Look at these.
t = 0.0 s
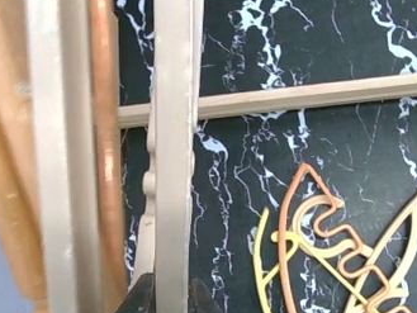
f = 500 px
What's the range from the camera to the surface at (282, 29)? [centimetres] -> 58.6
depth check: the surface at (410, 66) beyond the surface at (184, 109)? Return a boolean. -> true
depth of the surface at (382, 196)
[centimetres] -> 52.7
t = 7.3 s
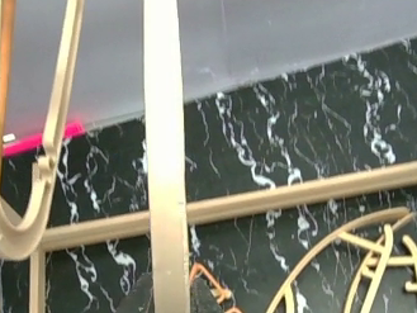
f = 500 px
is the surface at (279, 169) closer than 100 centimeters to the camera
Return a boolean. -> true
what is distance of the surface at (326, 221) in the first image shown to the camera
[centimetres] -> 53.2
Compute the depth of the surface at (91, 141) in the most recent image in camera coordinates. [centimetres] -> 77.9
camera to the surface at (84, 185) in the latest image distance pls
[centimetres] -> 73.6
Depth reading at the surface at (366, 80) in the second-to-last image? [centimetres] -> 52.2
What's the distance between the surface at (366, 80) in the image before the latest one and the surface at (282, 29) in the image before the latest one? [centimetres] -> 12.0
